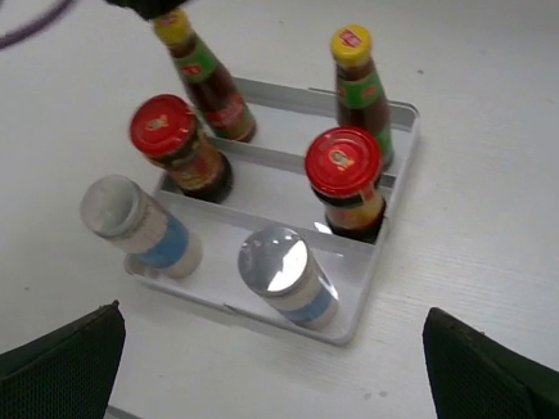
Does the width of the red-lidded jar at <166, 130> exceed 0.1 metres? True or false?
False

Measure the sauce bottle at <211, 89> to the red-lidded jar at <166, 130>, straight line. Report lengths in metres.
About 0.077 metres.

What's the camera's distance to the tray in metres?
Somewhere near 0.583 metres.

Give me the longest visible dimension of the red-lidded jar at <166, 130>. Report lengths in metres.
About 0.139 metres, I think.

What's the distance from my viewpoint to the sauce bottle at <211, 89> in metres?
Somewhere near 0.521 metres.

